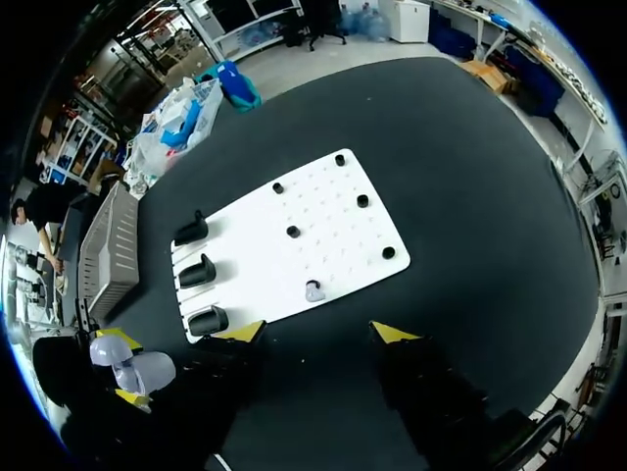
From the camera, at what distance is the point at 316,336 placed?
0.667 ft

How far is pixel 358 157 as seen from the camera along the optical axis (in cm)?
23.9

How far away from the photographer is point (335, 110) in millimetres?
268

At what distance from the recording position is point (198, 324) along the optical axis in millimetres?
196

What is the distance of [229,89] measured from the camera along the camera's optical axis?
85.1 centimetres

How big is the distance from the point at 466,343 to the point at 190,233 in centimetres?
35.7

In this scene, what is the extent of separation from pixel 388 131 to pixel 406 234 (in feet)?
0.482

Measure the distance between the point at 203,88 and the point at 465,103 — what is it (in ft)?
2.645

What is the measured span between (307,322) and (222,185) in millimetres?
227

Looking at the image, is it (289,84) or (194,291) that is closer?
(194,291)

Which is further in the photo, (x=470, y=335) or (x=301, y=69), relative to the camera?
(x=301, y=69)

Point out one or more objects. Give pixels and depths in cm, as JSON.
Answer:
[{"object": "board", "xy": [324, 221], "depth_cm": 22.2}, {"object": "small white earbud", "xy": [314, 290], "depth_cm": 18.9}]

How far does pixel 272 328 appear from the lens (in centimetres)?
21.5

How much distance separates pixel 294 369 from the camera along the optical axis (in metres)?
0.199

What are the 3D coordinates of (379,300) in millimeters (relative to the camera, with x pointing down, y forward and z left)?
(55, 198, -62)

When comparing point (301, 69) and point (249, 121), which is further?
point (301, 69)

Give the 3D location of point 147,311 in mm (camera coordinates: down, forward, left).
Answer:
(119, 268, 311)

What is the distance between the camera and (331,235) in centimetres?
21.6
